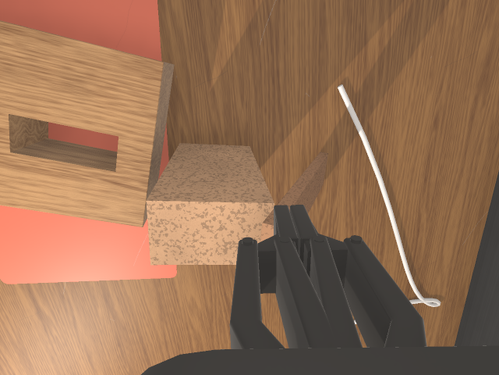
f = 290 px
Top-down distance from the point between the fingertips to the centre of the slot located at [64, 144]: 182 millimeters
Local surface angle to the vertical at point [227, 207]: 90 deg
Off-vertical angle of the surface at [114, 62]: 90 deg
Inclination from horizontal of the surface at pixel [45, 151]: 90 deg
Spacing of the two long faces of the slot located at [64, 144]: 36 millimeters
